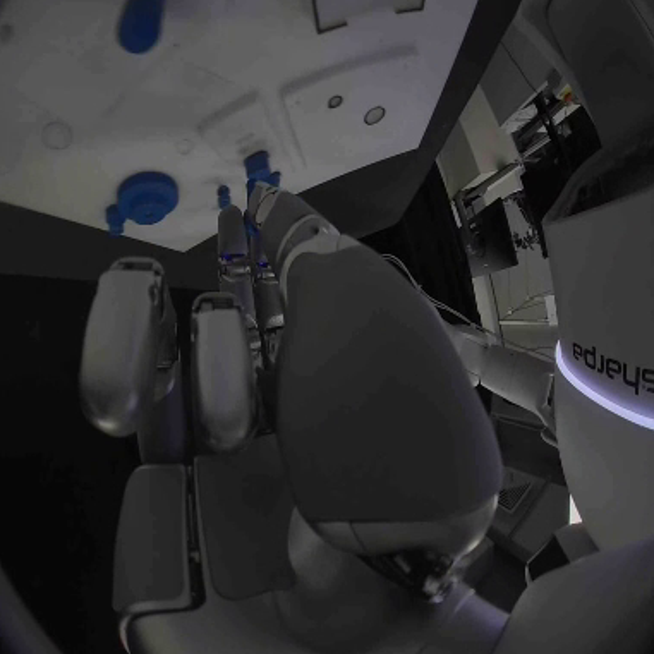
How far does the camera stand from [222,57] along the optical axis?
0.089m

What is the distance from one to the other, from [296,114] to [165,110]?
102mm

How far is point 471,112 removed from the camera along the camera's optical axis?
0.994m

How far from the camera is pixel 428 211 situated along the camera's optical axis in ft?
4.043

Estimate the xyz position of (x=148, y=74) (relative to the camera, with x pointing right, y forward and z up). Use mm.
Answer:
(-96, 70, 107)

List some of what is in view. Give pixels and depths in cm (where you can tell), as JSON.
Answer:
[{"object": "gear", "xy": [139, 201], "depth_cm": 15.0}, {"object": "board", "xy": [76, 21]}]

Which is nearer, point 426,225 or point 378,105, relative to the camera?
point 378,105

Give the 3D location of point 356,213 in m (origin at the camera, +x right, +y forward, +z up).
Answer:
(0.061, 0.448, 0.184)

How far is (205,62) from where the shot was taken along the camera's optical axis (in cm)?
8.6

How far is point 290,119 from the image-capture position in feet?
0.518

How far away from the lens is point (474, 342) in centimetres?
54.4

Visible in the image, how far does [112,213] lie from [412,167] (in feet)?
1.377

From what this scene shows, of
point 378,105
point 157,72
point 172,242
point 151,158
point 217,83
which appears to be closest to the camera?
point 157,72

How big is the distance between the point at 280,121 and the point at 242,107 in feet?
0.122

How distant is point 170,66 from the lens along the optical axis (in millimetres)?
74

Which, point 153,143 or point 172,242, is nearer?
point 153,143

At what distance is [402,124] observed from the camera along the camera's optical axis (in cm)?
21.4

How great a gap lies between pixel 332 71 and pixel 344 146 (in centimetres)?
9.6
